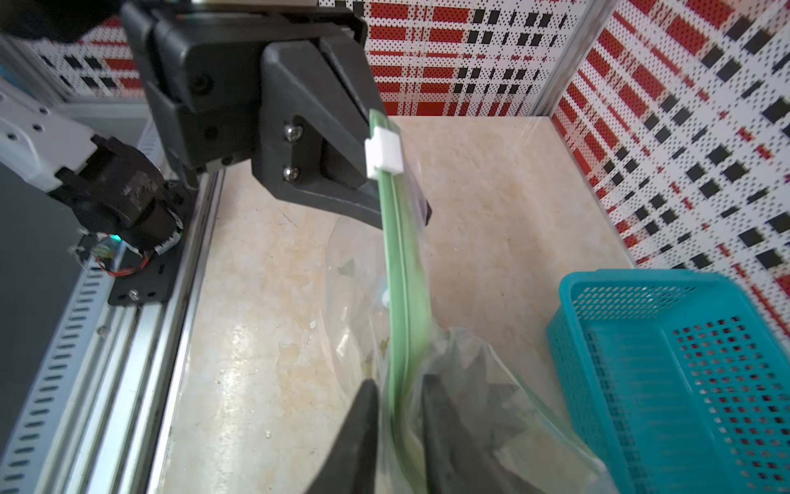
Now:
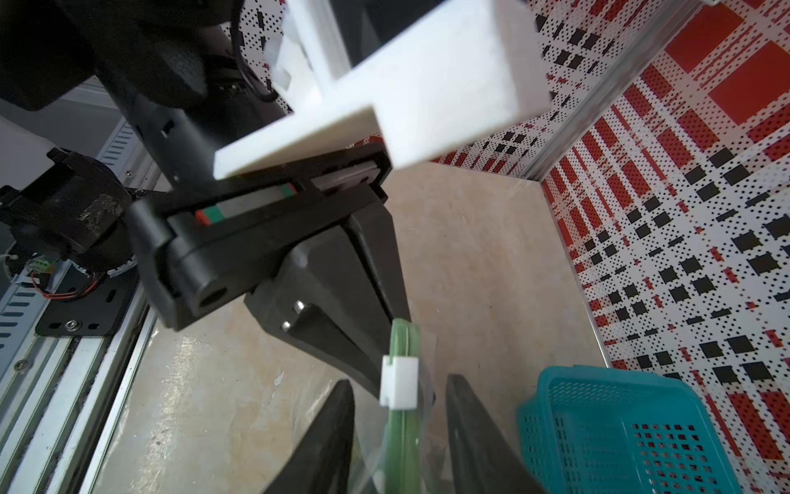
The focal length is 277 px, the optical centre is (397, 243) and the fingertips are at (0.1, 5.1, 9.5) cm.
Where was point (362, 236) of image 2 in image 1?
[333, 55]
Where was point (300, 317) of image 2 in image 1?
[296, 158]
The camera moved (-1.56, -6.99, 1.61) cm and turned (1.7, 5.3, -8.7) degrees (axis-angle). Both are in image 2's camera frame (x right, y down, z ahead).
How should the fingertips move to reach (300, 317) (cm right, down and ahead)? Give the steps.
In image 1: (296, 158)
Lens distortion: small
Corrected for the turn = (296, 158) rotated by (-1.7, -5.3, 8.7) degrees = (281, 147)
Shift in y = 147 - 317 = -170 px
Pixels from centre = 147 - 243 = -96 px
Depth = (focal length × move down - pixels from centre × move ahead) / shift = (277 × (-6.99) - (-96) × 1.61) / (-170) = (-1936.23 - (-154.56)) / (-170) = -1781.67 / (-170) = 10.5 cm
Right of the camera ≈ -3.7 cm
Down from the camera ≈ 2.6 cm
From the fingertips = (right, down, depth) - fingertips = (-3.7, 2.6, 10.5) - (0.1, 5.1, 9.5) = (-3.8, -2.5, 1.0) cm
Between the fingers? no
